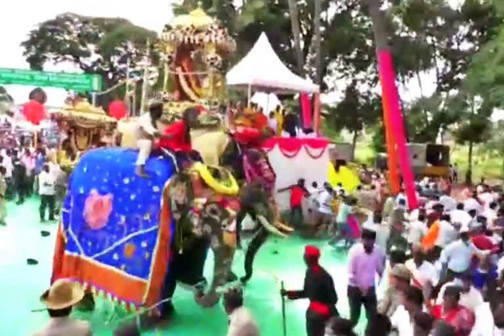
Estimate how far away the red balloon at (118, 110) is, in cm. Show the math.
Edge pixels: (117, 99), (117, 119)
Actual span ≈ 30.9 cm
Span in the image = 119 - 99 = 20 px
Focal length ≈ 820 px
Distance = focal length · actual span / span in the image = 820 · 30.9 / 20 = 1266.9 cm
